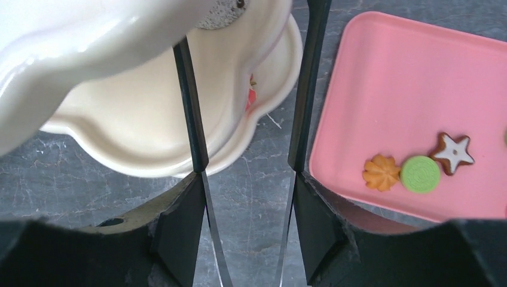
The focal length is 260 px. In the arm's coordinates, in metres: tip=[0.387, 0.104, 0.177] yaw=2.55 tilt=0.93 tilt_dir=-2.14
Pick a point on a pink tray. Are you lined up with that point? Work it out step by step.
Pink tray: at (418, 86)
Spot straight below the gripper: (255, 164)
Error right in the picture ≈ 0.195 m
Error up in the picture ≈ 0.092 m
Picture right, in the arm's axes = (cos(yaw), sin(yaw)) = (cos(2.55), sin(2.55)) = (-0.830, 0.558)
Picture up, in the arm's axes = (-sin(yaw), cos(yaw)) = (-0.558, -0.830)
Move = error right · picture right + error up · picture up = 0.195 · (-0.830, 0.558) + 0.092 · (-0.558, -0.830) = (-0.213, 0.032) m
Goal = tip + move = (0.387, 0.104) + (-0.213, 0.032) = (0.174, 0.136) m
Distance to move = √((-0.213)² + 0.032²) = 0.215 m
Lined up (within 0.02 m)? 0.215 ≥ 0.02, so no
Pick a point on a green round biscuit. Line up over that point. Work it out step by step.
Green round biscuit: at (420, 176)
Spot straight below the gripper: (255, 164)
Error right in the picture ≈ 0.192 m
Error up in the picture ≈ -0.015 m
Picture right, in the arm's axes = (cos(yaw), sin(yaw)) = (cos(2.55), sin(2.55)) = (-0.830, 0.558)
Picture up, in the arm's axes = (-sin(yaw), cos(yaw)) = (-0.558, -0.830)
Move = error right · picture right + error up · picture up = 0.192 · (-0.830, 0.558) + (-0.015) · (-0.558, -0.830) = (-0.151, 0.120) m
Goal = tip + move = (0.387, 0.104) + (-0.151, 0.120) = (0.236, 0.224) m
Distance to move = √((-0.151)² + 0.120²) = 0.193 m
Already lined up (within 0.02 m)? 0.193 ≥ 0.02, so no
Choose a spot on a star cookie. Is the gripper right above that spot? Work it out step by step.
Star cookie: at (449, 153)
Spot straight below the gripper: (255, 164)
Error right in the picture ≈ 0.224 m
Error up in the picture ≈ 0.011 m
Picture right, in the arm's axes = (cos(yaw), sin(yaw)) = (cos(2.55), sin(2.55)) = (-0.830, 0.558)
Picture up, in the arm's axes = (-sin(yaw), cos(yaw)) = (-0.558, -0.830)
Move = error right · picture right + error up · picture up = 0.224 · (-0.830, 0.558) + 0.011 · (-0.558, -0.830) = (-0.192, 0.116) m
Goal = tip + move = (0.387, 0.104) + (-0.192, 0.116) = (0.195, 0.220) m
Distance to move = √((-0.192)² + 0.116²) = 0.224 m
Lined up (within 0.02 m)? 0.224 ≥ 0.02, so no
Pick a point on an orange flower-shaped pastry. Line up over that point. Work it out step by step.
Orange flower-shaped pastry: at (381, 174)
Spot straight below the gripper: (255, 164)
Error right in the picture ≈ 0.146 m
Error up in the picture ≈ -0.013 m
Picture right, in the arm's axes = (cos(yaw), sin(yaw)) = (cos(2.55), sin(2.55)) = (-0.830, 0.558)
Picture up, in the arm's axes = (-sin(yaw), cos(yaw)) = (-0.558, -0.830)
Move = error right · picture right + error up · picture up = 0.146 · (-0.830, 0.558) + (-0.013) · (-0.558, -0.830) = (-0.114, 0.092) m
Goal = tip + move = (0.387, 0.104) + (-0.114, 0.092) = (0.273, 0.196) m
Distance to move = √((-0.114)² + 0.092²) = 0.146 m
Already lined up (within 0.02 m)? 0.146 ≥ 0.02, so no
